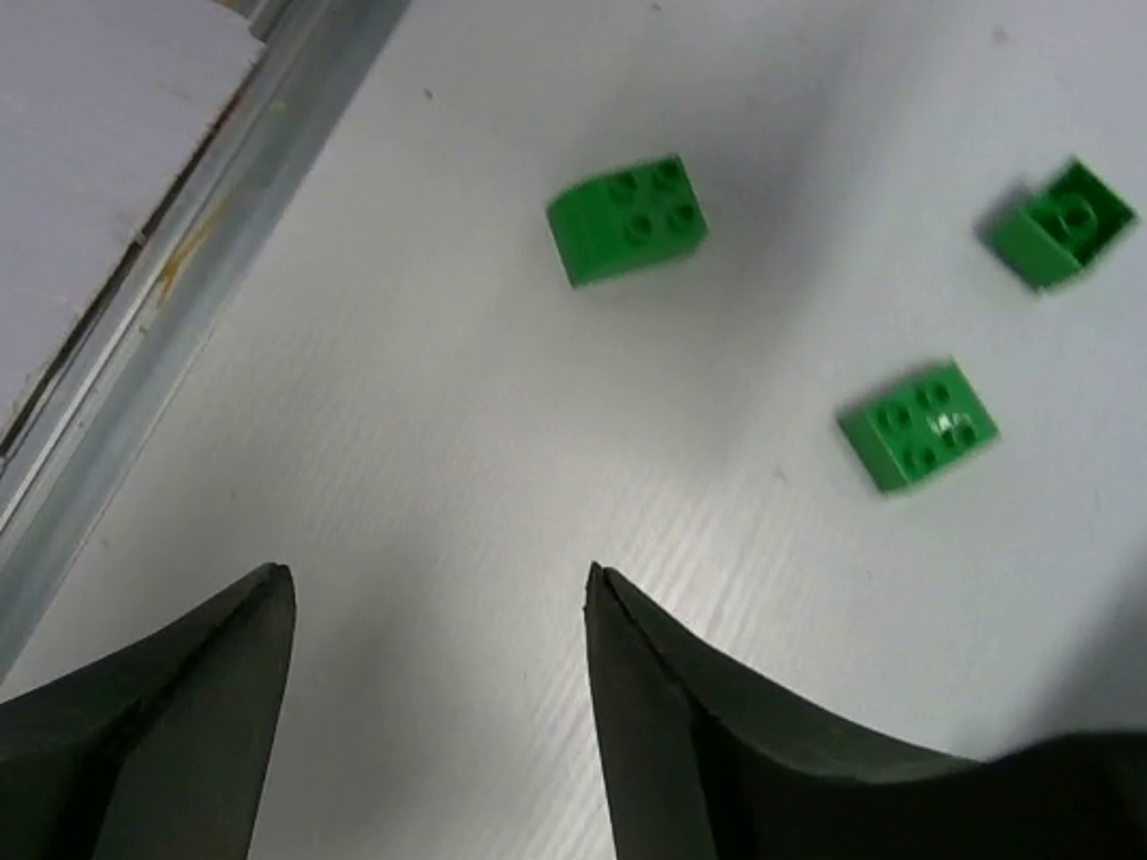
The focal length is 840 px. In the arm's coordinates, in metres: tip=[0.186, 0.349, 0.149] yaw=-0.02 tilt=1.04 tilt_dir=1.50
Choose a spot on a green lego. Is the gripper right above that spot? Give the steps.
Green lego: at (628, 219)
Where the gripper would land: (421, 602)
Offset right in the picture: about 0.068 m
Offset up in the picture: about 0.131 m
Picture right, in the arm's axes = (cos(yaw), sin(yaw)) = (cos(-0.02), sin(-0.02)) = (1.000, -0.020)
Picture up, in the arm's axes = (-sin(yaw), cos(yaw)) = (0.020, 1.000)
Move = offset right * picture right + offset up * picture up = 0.068 * (1.000, -0.020) + 0.131 * (0.020, 1.000) = (0.071, 0.130) m
New position = tip + move = (0.186, 0.349) + (0.071, 0.130) = (0.257, 0.479) m
Distance to move = sqrt(0.071^2 + 0.130^2) = 0.148 m
Lined up (within 0.02 m)? 0.148 >= 0.02, so no
